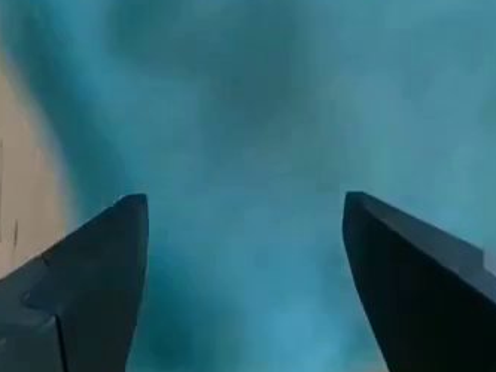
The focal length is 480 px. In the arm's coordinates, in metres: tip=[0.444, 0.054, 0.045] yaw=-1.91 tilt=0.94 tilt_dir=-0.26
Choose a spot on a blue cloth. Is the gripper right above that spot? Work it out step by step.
Blue cloth: pixel (300, 55)
Spot straight below the gripper: (251, 262)
Error right in the picture ≈ 0.021 m
Error up in the picture ≈ 0.069 m
Picture right, in the arm's axes = (cos(yaw), sin(yaw)) = (cos(-1.91), sin(-1.91)) = (-0.333, -0.943)
Picture up, in the arm's axes = (-sin(yaw), cos(yaw)) = (0.943, -0.333)
Move = error right * picture right + error up * picture up = 0.021 * (-0.333, -0.943) + 0.069 * (0.943, -0.333) = (0.058, -0.043) m
Goal = tip + move = (0.444, 0.054) + (0.058, -0.043) = (0.502, 0.011) m
Distance to move = sqrt(0.058^2 + (-0.043)^2) = 0.072 m
Lined up (within 0.02 m)? 0.072 >= 0.02, so no
